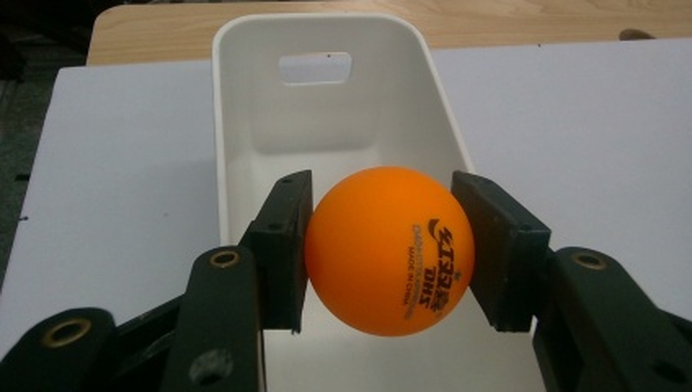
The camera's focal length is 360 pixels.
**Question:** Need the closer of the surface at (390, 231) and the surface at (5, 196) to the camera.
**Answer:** That would be the surface at (390, 231).

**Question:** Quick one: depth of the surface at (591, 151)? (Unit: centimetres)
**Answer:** I'd say 27.9 cm.

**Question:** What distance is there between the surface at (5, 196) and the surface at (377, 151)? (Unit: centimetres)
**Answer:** About 125.7 cm.

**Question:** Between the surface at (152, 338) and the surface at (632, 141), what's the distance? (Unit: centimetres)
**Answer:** Close to 35.7 cm.

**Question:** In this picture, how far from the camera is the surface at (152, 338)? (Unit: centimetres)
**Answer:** 6.7 cm.

